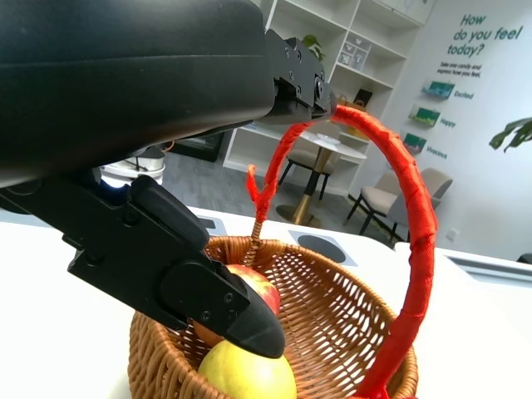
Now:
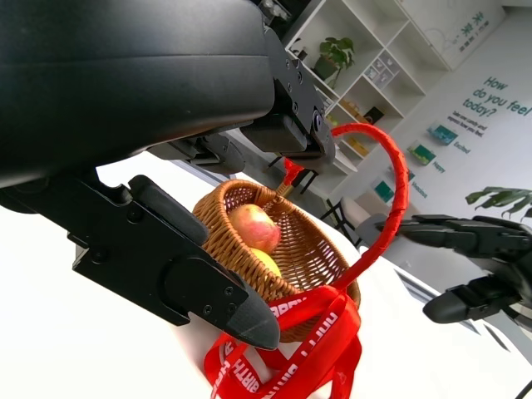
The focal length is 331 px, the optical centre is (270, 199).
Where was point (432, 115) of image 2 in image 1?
[421, 75]
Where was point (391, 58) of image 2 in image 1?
[358, 37]
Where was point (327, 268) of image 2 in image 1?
[356, 309]
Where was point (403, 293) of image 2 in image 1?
[465, 281]
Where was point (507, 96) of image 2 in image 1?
[490, 27]
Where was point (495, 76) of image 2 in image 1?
[469, 13]
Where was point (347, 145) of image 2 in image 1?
[347, 135]
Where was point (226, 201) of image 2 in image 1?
hidden
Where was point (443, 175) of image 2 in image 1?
[455, 129]
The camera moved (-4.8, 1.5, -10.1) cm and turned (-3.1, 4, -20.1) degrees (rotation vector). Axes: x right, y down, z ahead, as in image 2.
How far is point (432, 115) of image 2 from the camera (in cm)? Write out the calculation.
Match in image 1: (421, 75)
Lens distortion: small
With the camera's turn undone = (421, 75) rotated by (3.1, -4, 20.1) degrees = (432, 114)
Shift in y = 114 − 115 = -1 px, too small to triangulate
Depth by eye ≈ 354.1 cm
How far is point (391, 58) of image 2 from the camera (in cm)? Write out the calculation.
Match in image 1: (358, 37)
Lens distortion: small
With the camera's turn undone = (358, 37) rotated by (3.1, -4, 20.1) degrees = (389, 55)
Shift in y = 55 − 58 = -3 px, too small to triangulate
Depth by eye ≈ 366.3 cm
